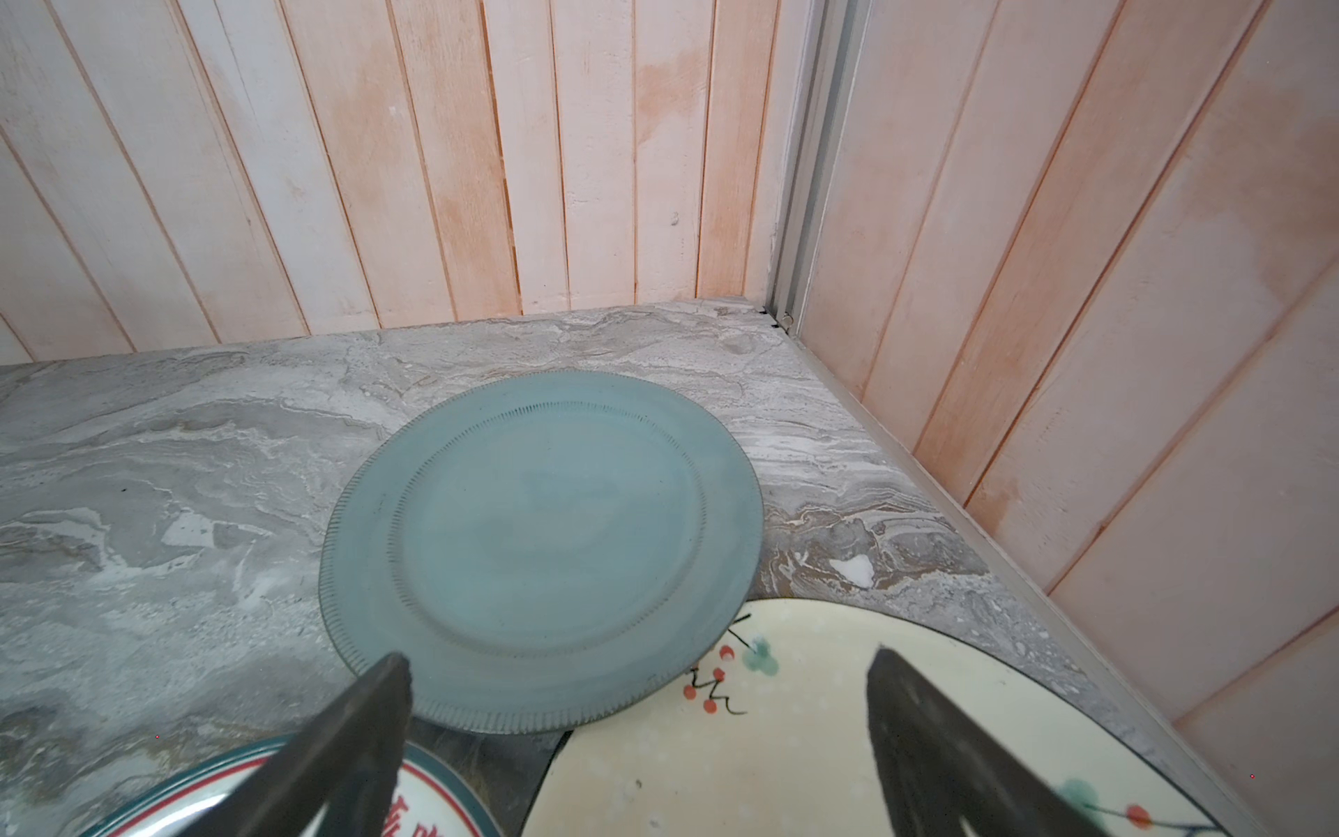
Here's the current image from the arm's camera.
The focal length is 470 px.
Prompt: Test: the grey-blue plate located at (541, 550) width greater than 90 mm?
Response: yes

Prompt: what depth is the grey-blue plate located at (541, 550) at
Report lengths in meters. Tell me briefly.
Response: The grey-blue plate located at (541, 550) is at a depth of 0.242 m.

